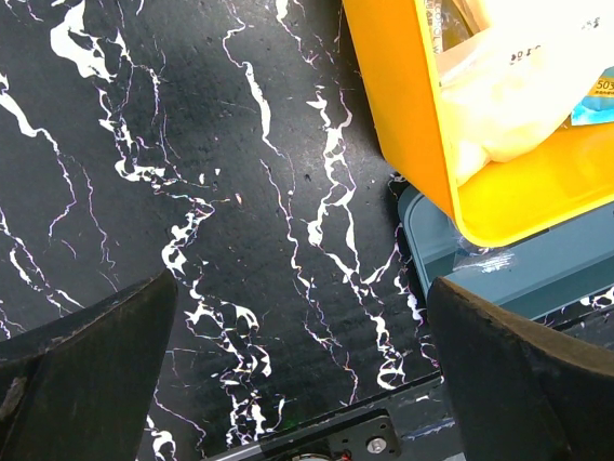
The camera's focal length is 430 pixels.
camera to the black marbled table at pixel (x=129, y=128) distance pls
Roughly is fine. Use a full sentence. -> In this image, the depth of the black marbled table at pixel (x=129, y=128) is roughly 27 cm.
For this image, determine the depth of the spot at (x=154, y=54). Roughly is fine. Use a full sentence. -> The depth at the spot at (x=154, y=54) is 25 cm.
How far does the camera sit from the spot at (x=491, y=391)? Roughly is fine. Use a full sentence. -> The camera is separated from the spot at (x=491, y=391) by 10 cm.
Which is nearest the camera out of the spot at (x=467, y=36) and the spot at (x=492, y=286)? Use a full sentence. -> Of the spot at (x=467, y=36) and the spot at (x=492, y=286), the one in front from the camera's view is the spot at (x=467, y=36).
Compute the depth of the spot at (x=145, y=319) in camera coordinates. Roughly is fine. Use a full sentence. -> Relative to the camera, the spot at (x=145, y=319) sits at a depth of 12 cm.
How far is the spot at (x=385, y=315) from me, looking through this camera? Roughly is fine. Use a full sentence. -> Seen from the camera, the spot at (x=385, y=315) lies at a depth of 37 cm.
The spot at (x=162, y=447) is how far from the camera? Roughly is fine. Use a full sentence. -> The spot at (x=162, y=447) lies at roughly 39 cm from the camera.
